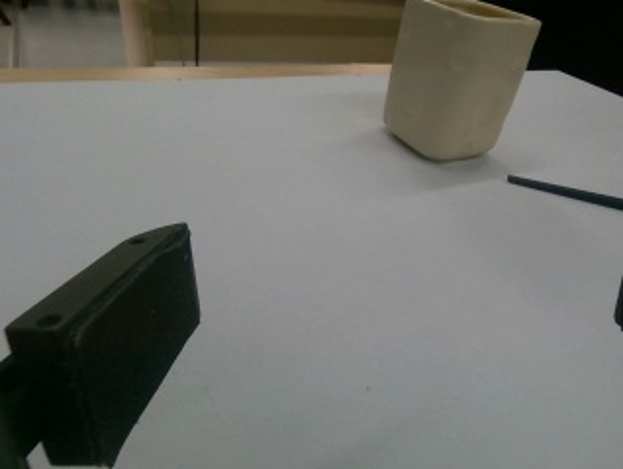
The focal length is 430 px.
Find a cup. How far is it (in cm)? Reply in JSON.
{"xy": [465, 40], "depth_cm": 28.1}
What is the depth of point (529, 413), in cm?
17.3
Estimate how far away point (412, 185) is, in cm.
30.5
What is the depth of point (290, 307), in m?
0.20
